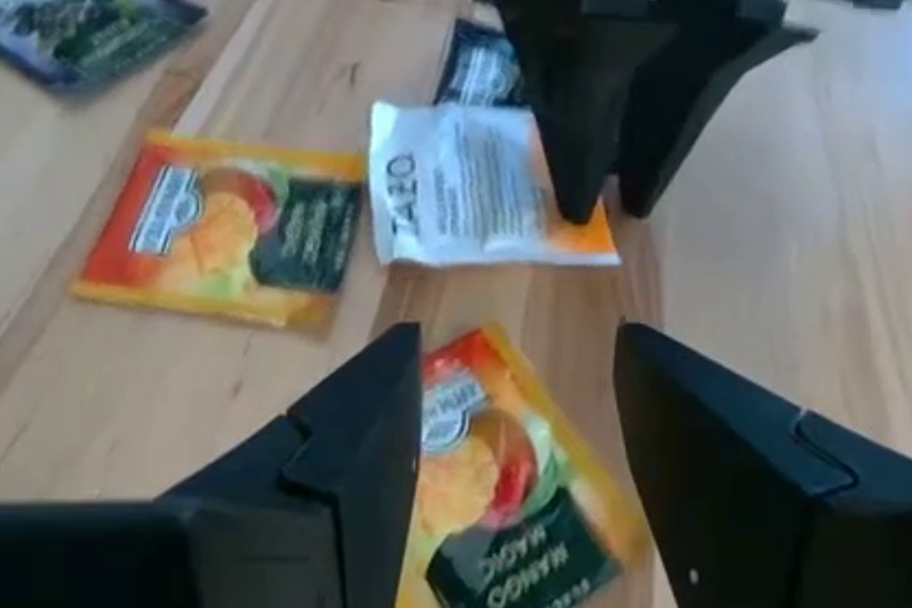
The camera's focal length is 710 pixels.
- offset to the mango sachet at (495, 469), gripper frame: 3 mm to the left, then 70 mm down, then 58 mm forward
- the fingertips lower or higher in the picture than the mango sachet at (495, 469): higher
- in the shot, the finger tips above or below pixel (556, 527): above
